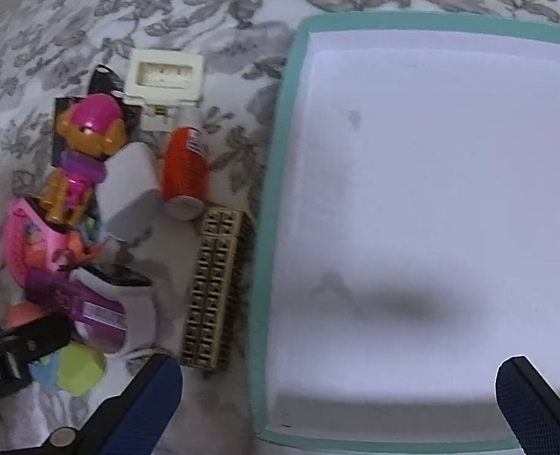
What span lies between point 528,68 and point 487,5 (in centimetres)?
7.5

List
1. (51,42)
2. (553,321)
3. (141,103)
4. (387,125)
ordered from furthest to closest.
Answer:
(51,42), (141,103), (387,125), (553,321)

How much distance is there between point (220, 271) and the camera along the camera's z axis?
176 mm

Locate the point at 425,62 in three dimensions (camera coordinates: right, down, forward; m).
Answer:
(0.087, -0.105, 0.208)

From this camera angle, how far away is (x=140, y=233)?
0.707 ft

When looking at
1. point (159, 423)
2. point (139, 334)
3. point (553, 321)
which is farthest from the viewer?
point (139, 334)

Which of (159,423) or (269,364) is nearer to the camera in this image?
(159,423)

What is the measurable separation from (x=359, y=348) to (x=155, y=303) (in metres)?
0.110

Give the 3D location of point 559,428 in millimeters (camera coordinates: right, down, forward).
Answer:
(60, 44, 57)

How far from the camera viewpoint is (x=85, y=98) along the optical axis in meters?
0.201

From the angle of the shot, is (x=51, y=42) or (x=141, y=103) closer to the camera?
(x=141, y=103)

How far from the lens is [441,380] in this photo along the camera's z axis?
0.143m

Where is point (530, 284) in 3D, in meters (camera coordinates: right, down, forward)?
(0.115, 0.026, 0.146)

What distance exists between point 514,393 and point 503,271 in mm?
86

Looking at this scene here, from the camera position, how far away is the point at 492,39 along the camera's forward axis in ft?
0.627

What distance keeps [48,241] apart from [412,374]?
20.3cm

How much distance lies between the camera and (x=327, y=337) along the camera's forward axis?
6.45 inches

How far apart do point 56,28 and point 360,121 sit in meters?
0.451

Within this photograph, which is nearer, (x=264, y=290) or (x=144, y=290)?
(x=264, y=290)

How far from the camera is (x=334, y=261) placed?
17.6 centimetres

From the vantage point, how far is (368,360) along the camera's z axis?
0.155 meters

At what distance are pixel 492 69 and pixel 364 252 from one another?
0.146 m

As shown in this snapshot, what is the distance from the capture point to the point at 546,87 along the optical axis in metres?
0.182
